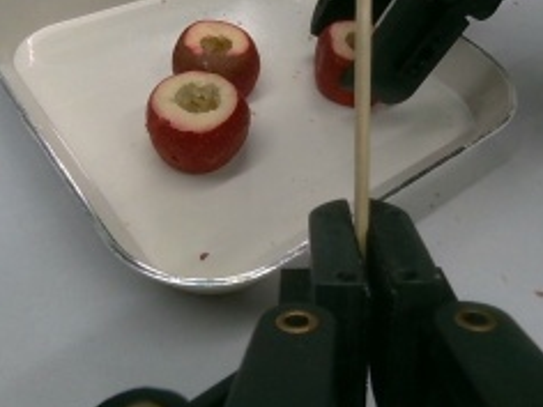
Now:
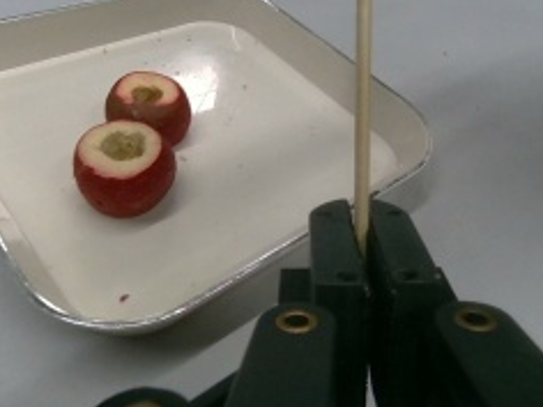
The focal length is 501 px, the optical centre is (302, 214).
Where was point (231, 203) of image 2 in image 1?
[304, 159]
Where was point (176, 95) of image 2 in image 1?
[246, 45]
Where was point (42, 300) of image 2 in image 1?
[126, 257]
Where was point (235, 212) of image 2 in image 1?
[310, 169]
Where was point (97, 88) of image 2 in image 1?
[163, 38]
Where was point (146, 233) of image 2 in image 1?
[220, 189]
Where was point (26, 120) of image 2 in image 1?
[91, 72]
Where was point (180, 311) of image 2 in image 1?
[269, 270]
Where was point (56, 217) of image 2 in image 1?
[129, 172]
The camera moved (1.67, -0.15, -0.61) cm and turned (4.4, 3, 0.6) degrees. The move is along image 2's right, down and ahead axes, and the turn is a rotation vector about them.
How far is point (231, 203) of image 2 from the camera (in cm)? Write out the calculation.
Same point in image 1: (304, 159)
Lens distortion: small
With the camera's turn undone = (304, 159) rotated by (-4.4, -3, -0.6) degrees = (277, 198)
Shift in x = 277 - 231 = 46 px
Pixels from centre = 277 - 302 = -25 px
Depth = (focal length × move right - pixels from centre × move ahead) / shift = (501 × 1.67 - (-25) × (-0.61)) / 46 = (836.67 - 15.25) / 46 = 821.42 / 46 = 17.9 cm
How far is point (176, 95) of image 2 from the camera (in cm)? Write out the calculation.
Same point in image 1: (246, 45)
Lens distortion: small
With the camera's turn undone = (246, 45) rotated by (-4.4, -3, -0.6) degrees = (219, 87)
Shift in x = 219 - 176 = 43 px
Pixels from centre = 219 - 302 = -83 px
Depth = (focal length × move right - pixels from centre × move ahead) / shift = (501 × 1.67 - (-83) × (-0.61)) / 43 = (836.67 - 50.63) / 43 = 786.04 / 43 = 18.3 cm
